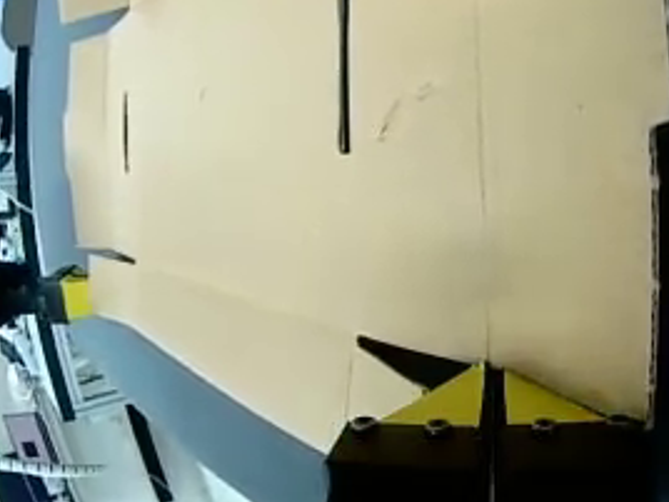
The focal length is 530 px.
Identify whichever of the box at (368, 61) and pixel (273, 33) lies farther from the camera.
pixel (273, 33)
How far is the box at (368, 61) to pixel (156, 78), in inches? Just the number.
5.9
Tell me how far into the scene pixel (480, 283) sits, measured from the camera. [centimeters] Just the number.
10.4
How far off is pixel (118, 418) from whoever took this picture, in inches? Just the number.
128.6
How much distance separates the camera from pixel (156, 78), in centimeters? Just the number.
23.2
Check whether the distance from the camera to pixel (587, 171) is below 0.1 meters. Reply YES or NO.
YES
